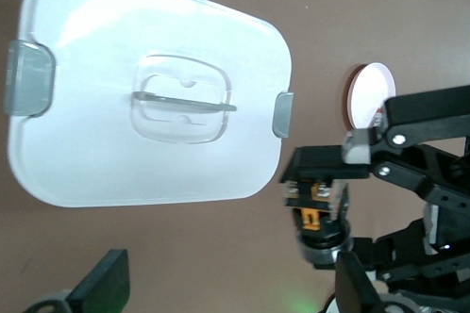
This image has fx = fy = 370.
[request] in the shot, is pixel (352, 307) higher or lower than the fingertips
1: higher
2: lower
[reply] 2
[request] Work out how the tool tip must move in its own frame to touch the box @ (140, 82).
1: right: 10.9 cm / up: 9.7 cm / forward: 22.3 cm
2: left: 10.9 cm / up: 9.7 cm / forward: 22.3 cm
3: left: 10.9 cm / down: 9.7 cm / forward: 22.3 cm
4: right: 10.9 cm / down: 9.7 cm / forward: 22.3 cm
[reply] 2
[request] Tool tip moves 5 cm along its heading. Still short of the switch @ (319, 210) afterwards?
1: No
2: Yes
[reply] 2
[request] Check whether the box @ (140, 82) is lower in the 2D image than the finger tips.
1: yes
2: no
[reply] 2
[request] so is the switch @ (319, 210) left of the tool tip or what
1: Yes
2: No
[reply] 2
